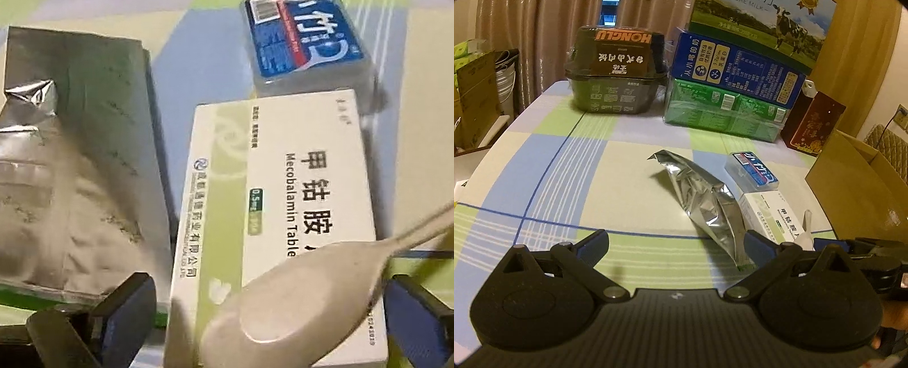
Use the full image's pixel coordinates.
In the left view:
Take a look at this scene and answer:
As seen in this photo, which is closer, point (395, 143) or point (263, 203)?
point (263, 203)

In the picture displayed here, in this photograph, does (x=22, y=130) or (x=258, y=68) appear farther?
(x=258, y=68)

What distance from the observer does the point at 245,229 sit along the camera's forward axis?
0.608 feet

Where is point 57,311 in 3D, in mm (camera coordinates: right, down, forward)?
(-33, 25, 95)

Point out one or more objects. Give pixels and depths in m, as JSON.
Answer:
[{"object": "small blue plastic case", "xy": [309, 41], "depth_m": 0.238}, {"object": "pale plastic spoon", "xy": [306, 311], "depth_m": 0.152}, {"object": "white-and-green cardboard medicine box", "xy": [278, 235], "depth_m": 0.181}]

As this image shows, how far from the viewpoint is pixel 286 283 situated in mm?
161

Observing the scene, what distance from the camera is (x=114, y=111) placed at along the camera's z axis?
235 millimetres

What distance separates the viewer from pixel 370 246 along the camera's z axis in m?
0.164

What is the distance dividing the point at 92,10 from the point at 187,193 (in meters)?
0.229

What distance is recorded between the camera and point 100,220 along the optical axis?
0.191 m

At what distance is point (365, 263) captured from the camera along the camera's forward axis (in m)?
0.159

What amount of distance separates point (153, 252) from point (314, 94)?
0.312ft

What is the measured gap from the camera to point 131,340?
0.114 m

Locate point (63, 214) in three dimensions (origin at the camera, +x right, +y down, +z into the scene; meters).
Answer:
(-0.060, 0.011, 0.185)

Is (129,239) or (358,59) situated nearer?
(129,239)

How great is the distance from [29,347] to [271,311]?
3.40 inches

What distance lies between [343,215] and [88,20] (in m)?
0.263

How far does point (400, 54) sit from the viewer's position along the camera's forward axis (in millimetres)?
267
